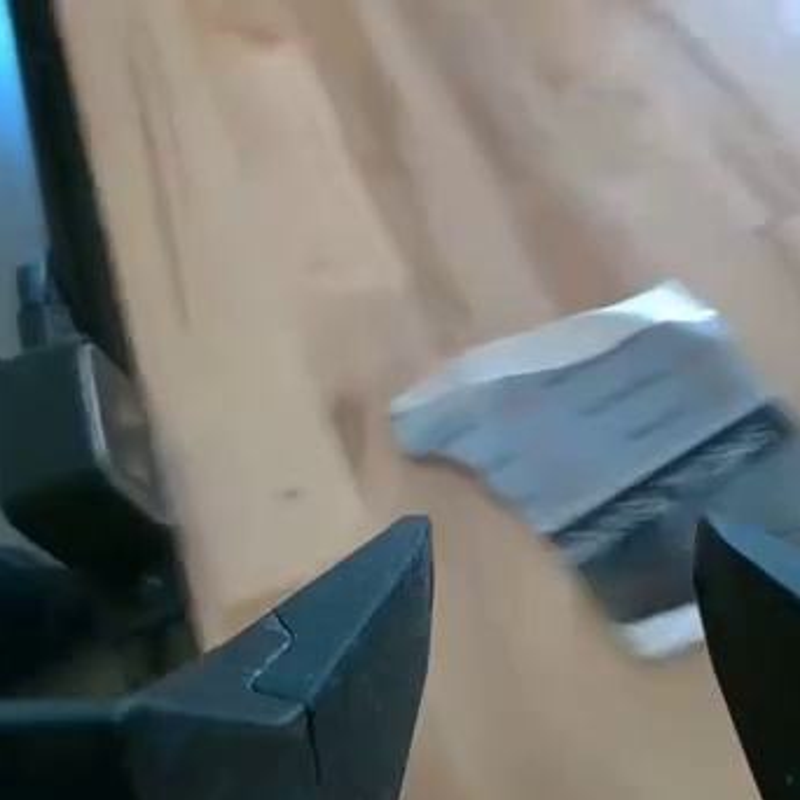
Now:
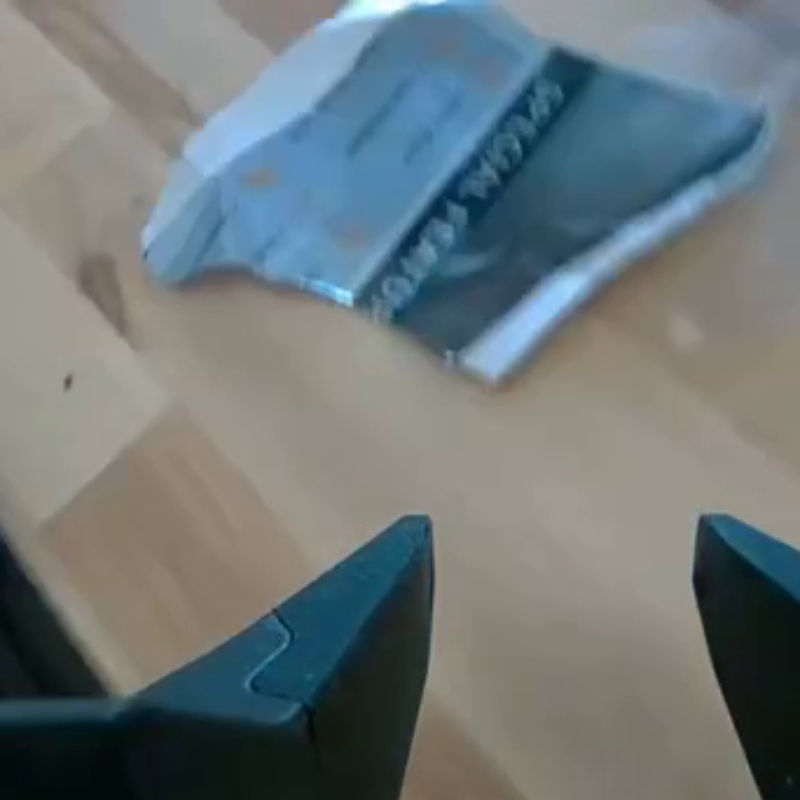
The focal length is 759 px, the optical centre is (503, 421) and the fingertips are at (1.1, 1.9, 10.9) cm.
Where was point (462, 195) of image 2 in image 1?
[664, 490]
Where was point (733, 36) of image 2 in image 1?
out of view
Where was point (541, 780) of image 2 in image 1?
out of view
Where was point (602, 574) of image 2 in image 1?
out of view
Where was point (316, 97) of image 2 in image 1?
[575, 360]
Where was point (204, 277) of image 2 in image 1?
[438, 462]
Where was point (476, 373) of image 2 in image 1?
[632, 643]
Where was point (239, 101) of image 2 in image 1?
[516, 338]
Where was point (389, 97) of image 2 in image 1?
[631, 384]
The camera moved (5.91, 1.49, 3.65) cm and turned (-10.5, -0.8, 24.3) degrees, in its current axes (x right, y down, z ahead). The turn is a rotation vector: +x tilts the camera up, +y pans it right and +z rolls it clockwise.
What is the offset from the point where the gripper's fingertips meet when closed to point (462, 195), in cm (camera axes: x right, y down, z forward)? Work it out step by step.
Same point in image 1: (664, 490)
Lens distortion: small
Without the rotation = (664, 490) rotated by (10.5, 0.8, -24.3) degrees = (661, 279)
Shift in x = 661 - 462 = 199 px
Pixels from centre = 661 - 503 = 158 px
Depth = (focal length · move right - pixels from centre · move ahead) / shift = (759 · 5.91 - 158 · 3.65) / 199 = (4485.69 - 576.7) / 199 = 3908.99 / 199 = 19.6 cm
Right of the camera = (x - centre x) · depth / focal length = (462 - 503) · 19.6 / 759 = -1.1 cm
Down from the camera = (y - centre y) · depth / focal length = (195 - 421) · 19.6 / 759 = -5.8 cm
Offset = (right, down, depth) - fingertips = (-1.1, -5.8, 19.6) - (1.1, 1.9, 10.9) = (-2.2, -7.7, 8.7) cm
Would the fingertips close on that exact spot? no
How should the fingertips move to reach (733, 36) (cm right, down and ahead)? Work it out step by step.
Same point in image 1: out of view, so can't triangulate
Depth by eye ≈ 20.1 cm
Right of the camera ≈ 6.2 cm
Down from the camera ≈ -10.3 cm
Offset = (right, down, depth) - fingertips = (6.2, -10.3, 20.1) - (1.1, 1.9, 10.9) = (5.1, -12.2, 9.2) cm
Would the fingertips close on that exact spot? no
